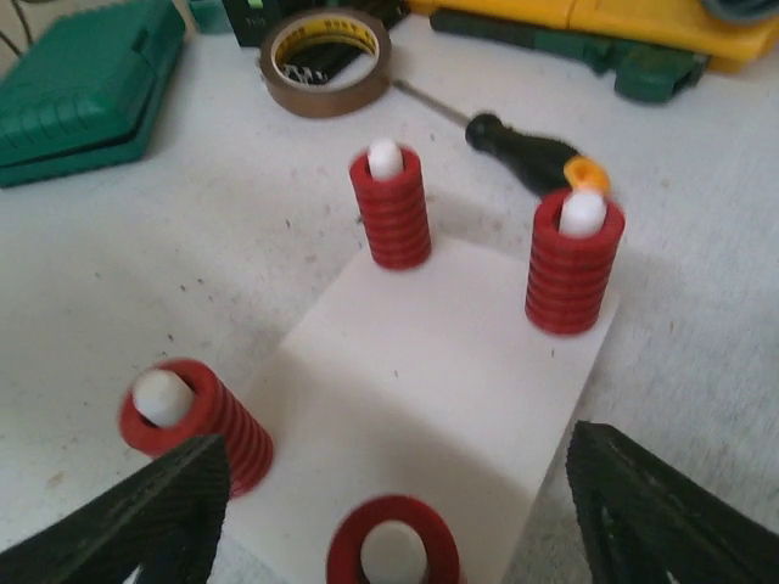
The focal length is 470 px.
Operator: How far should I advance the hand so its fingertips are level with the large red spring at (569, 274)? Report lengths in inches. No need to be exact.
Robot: 3 inches
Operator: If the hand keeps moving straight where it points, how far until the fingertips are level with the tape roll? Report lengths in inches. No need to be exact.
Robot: 14 inches
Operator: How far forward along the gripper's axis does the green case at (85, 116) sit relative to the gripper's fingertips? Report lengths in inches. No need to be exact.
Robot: 10 inches
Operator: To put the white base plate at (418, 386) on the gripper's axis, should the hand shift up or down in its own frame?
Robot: down
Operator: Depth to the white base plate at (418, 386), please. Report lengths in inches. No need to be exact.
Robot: 7 inches
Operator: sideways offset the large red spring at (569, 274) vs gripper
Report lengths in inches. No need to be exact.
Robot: 2 inches right
